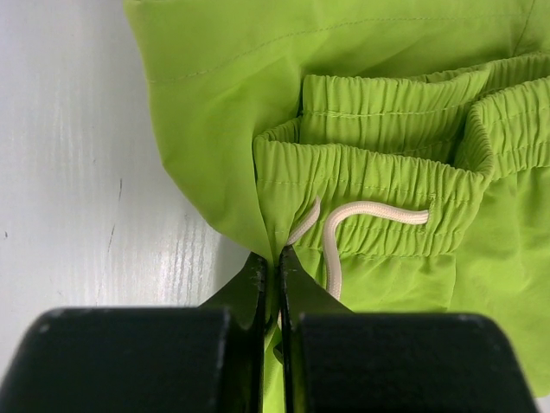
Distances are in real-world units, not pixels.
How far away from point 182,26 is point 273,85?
42 millimetres

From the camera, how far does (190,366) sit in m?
0.03

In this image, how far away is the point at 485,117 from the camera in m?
0.16

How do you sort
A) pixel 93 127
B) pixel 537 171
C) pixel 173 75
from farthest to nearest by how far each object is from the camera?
pixel 537 171, pixel 93 127, pixel 173 75

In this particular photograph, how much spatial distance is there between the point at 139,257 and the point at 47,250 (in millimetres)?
43

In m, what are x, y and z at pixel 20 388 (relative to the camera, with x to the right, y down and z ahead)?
(-0.022, 0.016, 0.029)

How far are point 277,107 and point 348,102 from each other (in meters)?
0.03

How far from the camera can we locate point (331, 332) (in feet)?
0.10

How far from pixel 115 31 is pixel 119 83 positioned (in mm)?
21

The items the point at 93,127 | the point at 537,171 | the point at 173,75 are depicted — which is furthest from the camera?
the point at 537,171

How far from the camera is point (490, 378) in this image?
0.094ft

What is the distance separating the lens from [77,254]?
16.6 cm

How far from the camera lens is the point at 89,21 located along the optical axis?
0.14 m

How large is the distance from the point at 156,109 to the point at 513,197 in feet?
0.64

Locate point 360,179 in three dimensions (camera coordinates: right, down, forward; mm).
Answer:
(38, -12, 148)

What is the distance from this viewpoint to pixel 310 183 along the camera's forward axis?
0.14 meters

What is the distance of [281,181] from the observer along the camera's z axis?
13.7 centimetres

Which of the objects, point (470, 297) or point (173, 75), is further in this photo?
point (470, 297)

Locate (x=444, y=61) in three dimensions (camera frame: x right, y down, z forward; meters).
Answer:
(0.088, -0.075, 0.172)

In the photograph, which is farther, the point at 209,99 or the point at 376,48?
the point at 376,48

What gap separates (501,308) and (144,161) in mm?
231

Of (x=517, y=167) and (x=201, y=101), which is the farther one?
(x=517, y=167)

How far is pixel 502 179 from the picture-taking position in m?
0.18
